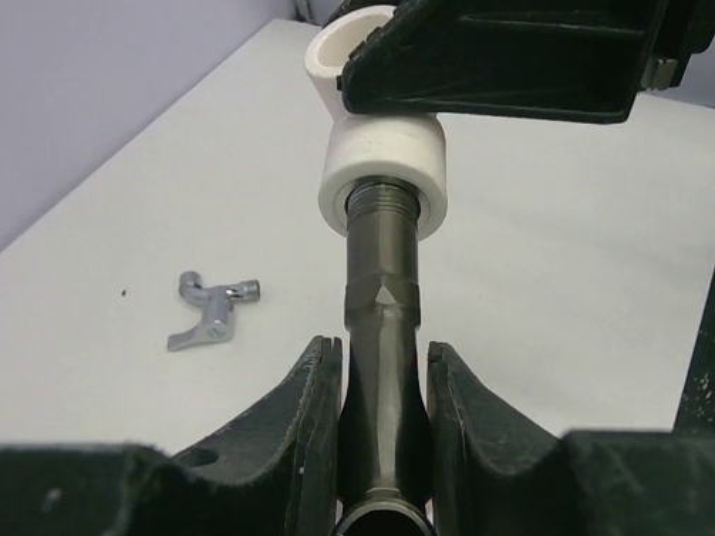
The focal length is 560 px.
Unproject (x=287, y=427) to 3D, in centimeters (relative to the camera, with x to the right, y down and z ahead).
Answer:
(-1.1, 2.5, 8.8)

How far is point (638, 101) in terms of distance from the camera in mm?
670

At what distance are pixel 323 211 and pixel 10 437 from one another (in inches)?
18.70

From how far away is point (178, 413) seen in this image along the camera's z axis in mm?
490

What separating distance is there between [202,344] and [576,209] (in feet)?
1.31

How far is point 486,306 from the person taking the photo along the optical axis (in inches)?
20.14

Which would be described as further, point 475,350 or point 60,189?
point 60,189

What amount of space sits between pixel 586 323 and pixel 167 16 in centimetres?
64.0

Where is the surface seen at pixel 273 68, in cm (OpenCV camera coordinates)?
(-11.9, -28.5, 81.9)

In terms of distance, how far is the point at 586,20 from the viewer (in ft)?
0.47

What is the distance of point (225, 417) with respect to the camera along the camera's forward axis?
1.578 feet

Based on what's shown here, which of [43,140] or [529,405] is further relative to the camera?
[43,140]

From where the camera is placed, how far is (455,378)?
11.0 cm

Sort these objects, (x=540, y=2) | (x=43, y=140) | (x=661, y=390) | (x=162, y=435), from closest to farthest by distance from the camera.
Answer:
(x=540, y=2), (x=661, y=390), (x=162, y=435), (x=43, y=140)

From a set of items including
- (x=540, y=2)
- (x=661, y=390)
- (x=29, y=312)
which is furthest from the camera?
(x=29, y=312)

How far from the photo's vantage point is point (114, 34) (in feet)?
2.27

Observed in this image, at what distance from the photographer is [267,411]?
0.10m

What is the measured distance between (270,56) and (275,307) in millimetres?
462

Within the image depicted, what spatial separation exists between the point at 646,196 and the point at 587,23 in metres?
0.49

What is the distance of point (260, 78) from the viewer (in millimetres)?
807

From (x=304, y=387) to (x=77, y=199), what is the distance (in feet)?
2.22

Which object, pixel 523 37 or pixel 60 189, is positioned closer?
pixel 523 37

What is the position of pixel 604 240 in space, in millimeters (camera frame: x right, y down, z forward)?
(247, -27, 540)
